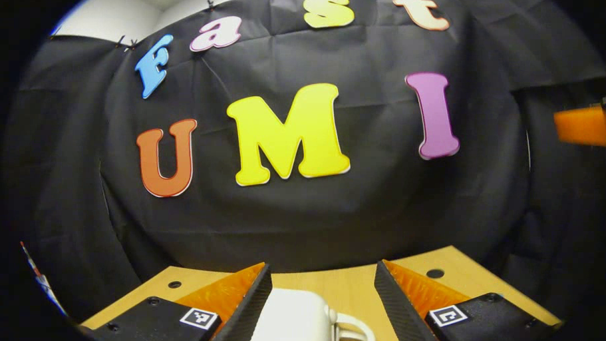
Operator: From this vantage point, how far off is the surface at <243, 102>? I need it in mm.
Robot: Approx. 600mm
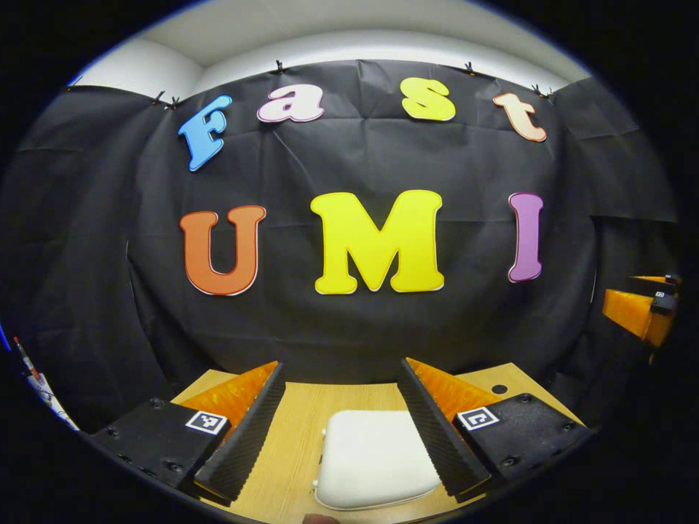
Operator: From this vantage point, how far off is the surface at <348, 319>? I need it in mm.
Robot: Approx. 595mm
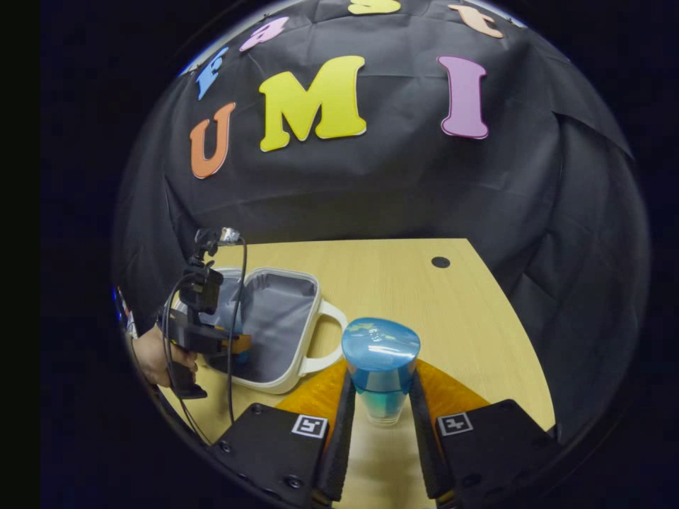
Operator: From this vantage point, how far off is the surface at <450, 413>? I need it in mm.
Robot: Approx. 60mm
